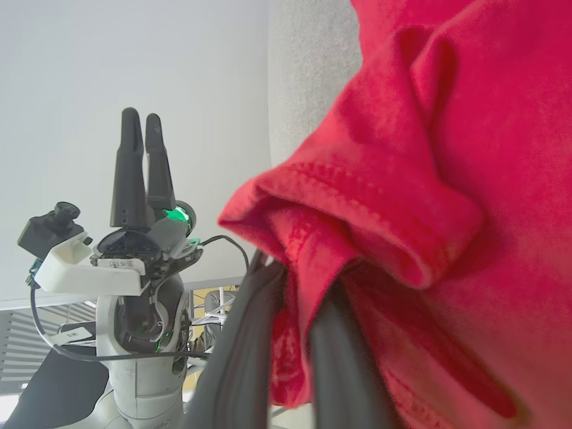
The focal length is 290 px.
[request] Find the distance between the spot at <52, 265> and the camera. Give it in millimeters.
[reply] 197mm
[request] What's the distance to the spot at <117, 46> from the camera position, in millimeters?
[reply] 564mm
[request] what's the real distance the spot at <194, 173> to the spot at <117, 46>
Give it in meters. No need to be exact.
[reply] 0.29m
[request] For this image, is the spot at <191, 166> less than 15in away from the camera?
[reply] no
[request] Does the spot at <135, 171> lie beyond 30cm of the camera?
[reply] no
